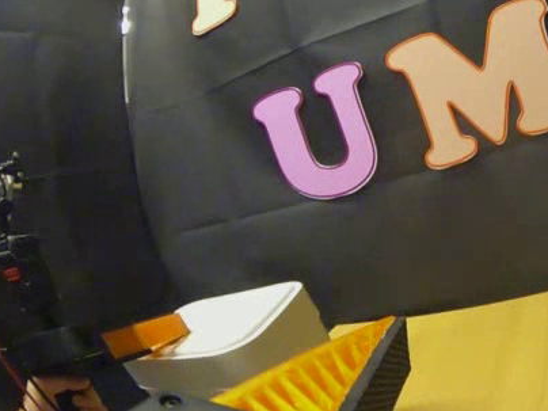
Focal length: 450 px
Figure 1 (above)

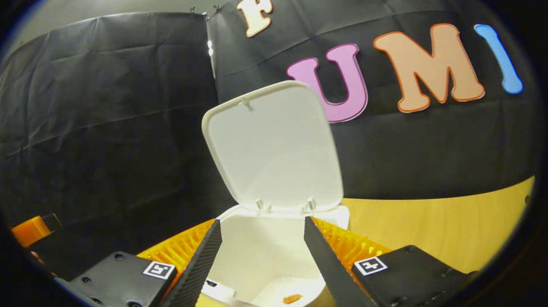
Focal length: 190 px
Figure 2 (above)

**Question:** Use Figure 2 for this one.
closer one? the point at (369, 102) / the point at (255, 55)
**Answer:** The point at (369, 102) is in front.

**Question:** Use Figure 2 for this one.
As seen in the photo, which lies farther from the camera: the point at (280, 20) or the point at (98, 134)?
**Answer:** Probably the point at (280, 20).

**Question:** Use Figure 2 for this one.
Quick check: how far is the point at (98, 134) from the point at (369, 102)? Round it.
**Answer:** My estimate is 113 cm.

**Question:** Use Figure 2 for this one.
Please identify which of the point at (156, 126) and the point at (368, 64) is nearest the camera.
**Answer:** I'd say the point at (368, 64).

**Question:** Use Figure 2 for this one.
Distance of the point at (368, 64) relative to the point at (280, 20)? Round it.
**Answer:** About 47 cm apart.

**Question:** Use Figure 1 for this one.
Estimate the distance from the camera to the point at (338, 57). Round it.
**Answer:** 97 cm, roughly.

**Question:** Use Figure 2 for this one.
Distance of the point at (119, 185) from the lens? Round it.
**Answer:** Depth: 64 cm.

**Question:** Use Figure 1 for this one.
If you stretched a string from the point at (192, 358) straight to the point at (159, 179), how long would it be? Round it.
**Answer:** That's roughly 108 cm.

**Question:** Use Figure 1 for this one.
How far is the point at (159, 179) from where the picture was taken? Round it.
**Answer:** Looks like 141 cm.

